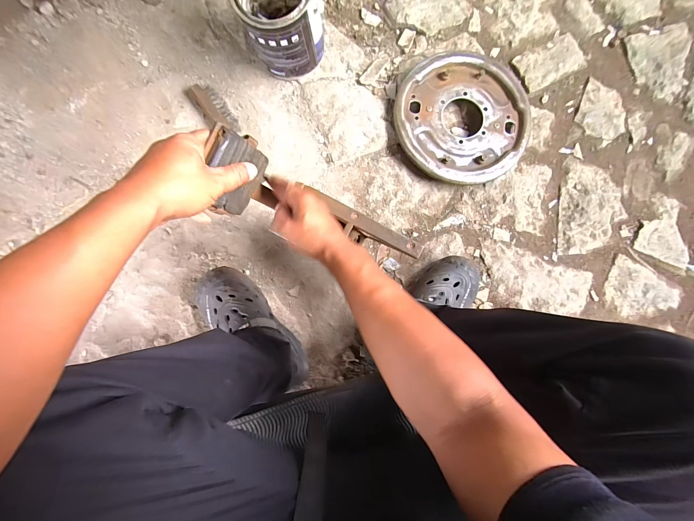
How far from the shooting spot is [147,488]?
21.1 centimetres

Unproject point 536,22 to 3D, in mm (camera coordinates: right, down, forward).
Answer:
(450, -567, 711)

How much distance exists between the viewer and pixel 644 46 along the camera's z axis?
72.2 cm

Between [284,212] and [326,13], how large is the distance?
617 mm

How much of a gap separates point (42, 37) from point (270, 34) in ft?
1.68

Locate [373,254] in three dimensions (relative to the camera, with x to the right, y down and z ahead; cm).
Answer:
(5.8, -1.3, 65.7)

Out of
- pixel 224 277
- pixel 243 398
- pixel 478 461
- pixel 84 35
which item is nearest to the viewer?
pixel 478 461

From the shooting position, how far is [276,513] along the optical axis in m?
0.26

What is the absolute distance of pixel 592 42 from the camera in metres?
0.73

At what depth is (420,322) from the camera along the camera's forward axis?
0.29m

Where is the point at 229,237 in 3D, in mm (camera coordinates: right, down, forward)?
(-249, -49, 633)

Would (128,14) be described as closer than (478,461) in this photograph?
No

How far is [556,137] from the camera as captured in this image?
702mm

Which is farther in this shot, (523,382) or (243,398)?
(243,398)

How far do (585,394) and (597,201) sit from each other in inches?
23.68

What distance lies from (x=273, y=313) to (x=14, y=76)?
2.337 ft

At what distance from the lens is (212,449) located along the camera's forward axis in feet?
0.83

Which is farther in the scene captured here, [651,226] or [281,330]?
[651,226]

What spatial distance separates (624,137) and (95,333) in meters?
1.24

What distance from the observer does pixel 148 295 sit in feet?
1.98

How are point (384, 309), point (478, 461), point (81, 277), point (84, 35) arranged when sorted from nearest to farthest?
1. point (81, 277)
2. point (478, 461)
3. point (384, 309)
4. point (84, 35)

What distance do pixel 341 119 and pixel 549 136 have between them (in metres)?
0.49

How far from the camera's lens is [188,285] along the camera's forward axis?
2.023ft
